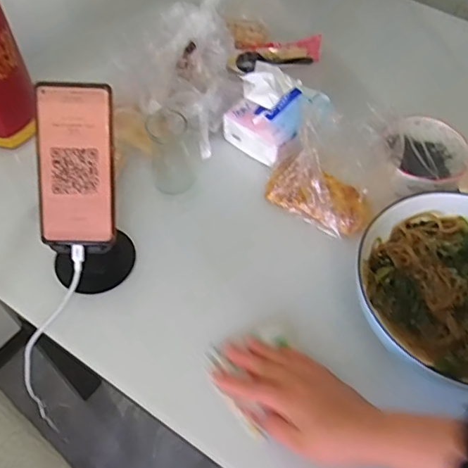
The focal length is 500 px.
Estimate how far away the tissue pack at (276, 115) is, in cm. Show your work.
Opposite edges: (295, 79), (250, 157)
Actual size across the view ≈ 12.5 cm
Size in pixels = sqrt((295 - 250)^2 + (157 - 79)^2) = 90 px
Depth = focal length * actual size / size in pixels = 500 * 12.5 / 90 = 69.4 cm
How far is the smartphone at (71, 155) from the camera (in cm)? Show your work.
Opposite edges: (74, 83), (77, 244)
Actual size across the view ≈ 16.2 cm
Size in pixels = sqrt((77 - 74)^2 + (244 - 83)^2) = 161 px
Depth = focal length * actual size / size in pixels = 500 * 16.2 / 161 = 50.3 cm
